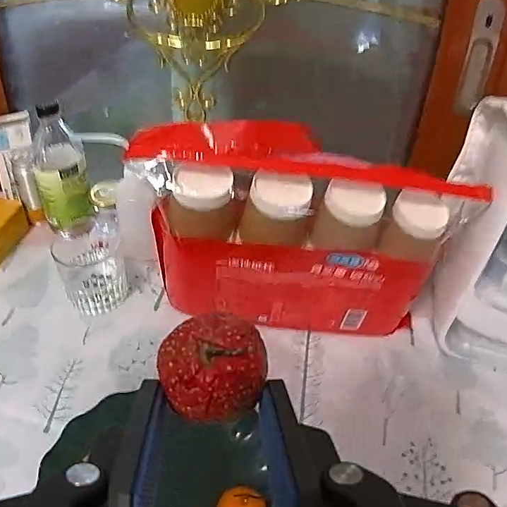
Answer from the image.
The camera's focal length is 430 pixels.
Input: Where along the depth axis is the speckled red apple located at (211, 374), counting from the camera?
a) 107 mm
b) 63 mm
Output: a) 107 mm
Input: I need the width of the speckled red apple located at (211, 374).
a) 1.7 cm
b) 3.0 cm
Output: b) 3.0 cm
